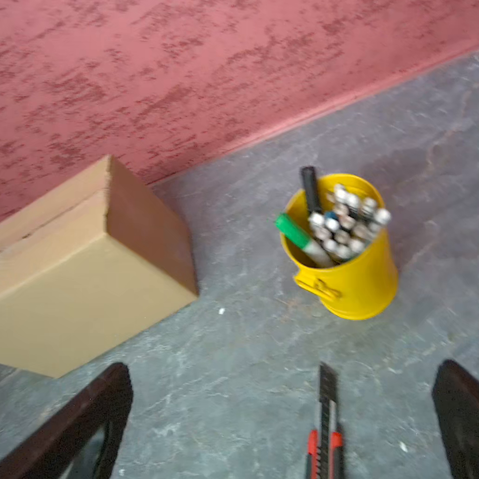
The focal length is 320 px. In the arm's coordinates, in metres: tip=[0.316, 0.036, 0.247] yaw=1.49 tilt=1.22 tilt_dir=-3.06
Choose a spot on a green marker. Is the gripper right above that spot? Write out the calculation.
Green marker: pixel (290, 230)
Going straight down, the gripper lands at: (392, 452)
Error right in the picture: about -0.036 m
Error up in the picture: about 0.143 m
Picture right, in the arm's axes = (cos(yaw), sin(yaw)) = (cos(1.49), sin(1.49)) = (0.081, 0.997)
Picture up, in the arm's axes = (-sin(yaw), cos(yaw)) = (-0.997, 0.081)
Move = error right * picture right + error up * picture up = -0.036 * (0.081, 0.997) + 0.143 * (-0.997, 0.081) = (-0.145, -0.024) m
Goal = tip + move = (0.316, 0.036) + (-0.145, -0.024) = (0.171, 0.012) m
Length of the move = sqrt((-0.145)^2 + (-0.024)^2) = 0.147 m
Lined up (within 0.02 m)? 0.147 >= 0.02, so no
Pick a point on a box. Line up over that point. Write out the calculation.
Box: pixel (79, 271)
Going straight down, the gripper lands at: (392, 452)
Error right in the picture: about -0.256 m
Error up in the picture: about 0.141 m
Picture right, in the arm's axes = (cos(yaw), sin(yaw)) = (cos(1.49), sin(1.49)) = (0.081, 0.997)
Picture up, in the arm's axes = (-sin(yaw), cos(yaw)) = (-0.997, 0.081)
Move = error right * picture right + error up * picture up = -0.256 * (0.081, 0.997) + 0.141 * (-0.997, 0.081) = (-0.161, -0.244) m
Goal = tip + move = (0.316, 0.036) + (-0.161, -0.244) = (0.155, -0.208) m
Length of the move = sqrt((-0.161)^2 + (-0.244)^2) = 0.292 m
Lined up before moving (within 0.02 m)? 0.292 >= 0.02, so no
